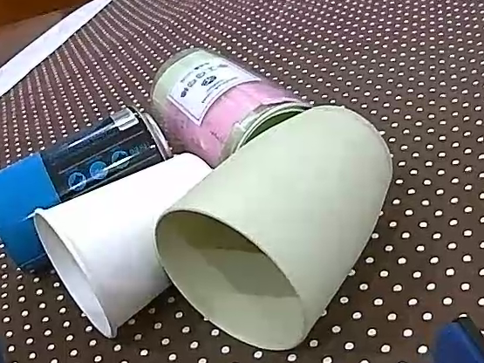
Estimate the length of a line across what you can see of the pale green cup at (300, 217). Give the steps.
Real size ≈ 11.5 cm
Edge pixels: (196, 308), (385, 145)
Size in pixels = √((385 - 196)² + (308 - 145)²) = 250 px
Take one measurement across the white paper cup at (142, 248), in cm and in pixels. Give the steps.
Real size ≈ 5.8 cm
Edge pixels: (115, 181), (160, 293)
Size in pixels = √((160 - 115)² + (293 - 181)²) = 121 px
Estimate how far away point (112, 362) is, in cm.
24.7
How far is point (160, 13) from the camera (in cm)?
66.7
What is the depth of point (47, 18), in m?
0.852
